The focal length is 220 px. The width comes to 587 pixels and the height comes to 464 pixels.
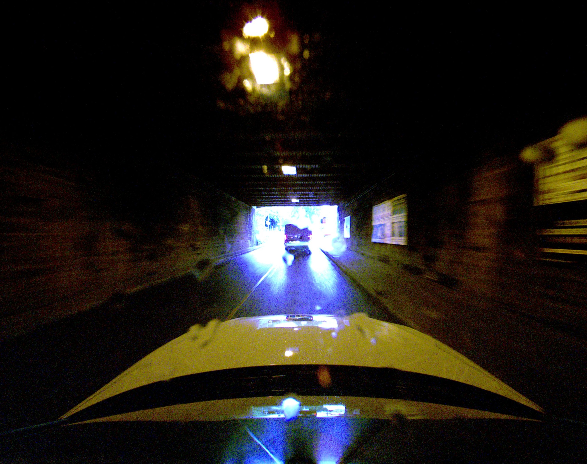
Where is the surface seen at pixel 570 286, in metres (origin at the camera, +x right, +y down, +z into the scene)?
(3.63, 0.74, 2.92)

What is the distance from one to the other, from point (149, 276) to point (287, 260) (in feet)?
22.1

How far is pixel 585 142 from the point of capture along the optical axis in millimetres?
2746

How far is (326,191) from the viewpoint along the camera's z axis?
50.8 feet

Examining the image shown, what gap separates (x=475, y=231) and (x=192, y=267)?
31.0ft

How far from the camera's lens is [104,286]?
5541mm

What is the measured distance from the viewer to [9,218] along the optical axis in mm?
3793

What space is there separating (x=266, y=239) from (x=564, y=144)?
26869 millimetres

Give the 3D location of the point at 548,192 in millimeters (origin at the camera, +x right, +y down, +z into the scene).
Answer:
(3622, -541, 3176)

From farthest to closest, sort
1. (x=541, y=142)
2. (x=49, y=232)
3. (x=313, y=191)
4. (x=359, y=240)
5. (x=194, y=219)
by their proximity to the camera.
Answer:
(x=313, y=191) → (x=359, y=240) → (x=194, y=219) → (x=49, y=232) → (x=541, y=142)

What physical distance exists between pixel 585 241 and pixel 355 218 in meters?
12.3

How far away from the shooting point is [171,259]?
8392 mm

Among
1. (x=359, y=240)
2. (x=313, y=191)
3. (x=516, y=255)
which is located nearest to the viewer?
(x=516, y=255)

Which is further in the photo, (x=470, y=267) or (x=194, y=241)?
(x=194, y=241)

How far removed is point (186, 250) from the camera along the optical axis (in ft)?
31.0

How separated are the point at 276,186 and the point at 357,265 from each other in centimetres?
767

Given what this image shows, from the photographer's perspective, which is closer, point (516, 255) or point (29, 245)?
point (516, 255)

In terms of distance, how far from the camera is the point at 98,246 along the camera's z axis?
5402 millimetres

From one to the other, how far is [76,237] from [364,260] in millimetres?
10034

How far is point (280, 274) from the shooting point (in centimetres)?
815

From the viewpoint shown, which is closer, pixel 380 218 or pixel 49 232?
pixel 49 232

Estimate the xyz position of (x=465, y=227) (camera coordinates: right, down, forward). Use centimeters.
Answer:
(370, -8, 485)

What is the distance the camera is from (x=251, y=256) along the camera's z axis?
1443 centimetres
